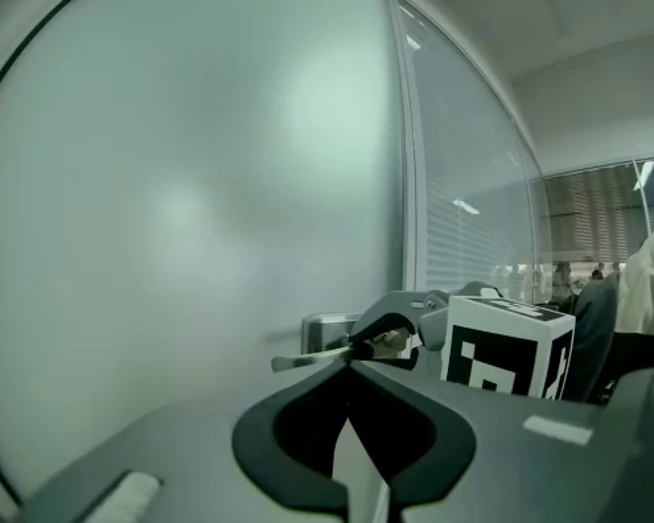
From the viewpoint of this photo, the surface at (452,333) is 10.2 cm away.
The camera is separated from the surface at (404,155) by 34.4 cm.
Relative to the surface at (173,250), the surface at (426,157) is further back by 15.0 cm.
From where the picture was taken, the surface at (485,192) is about 50.5 cm away.
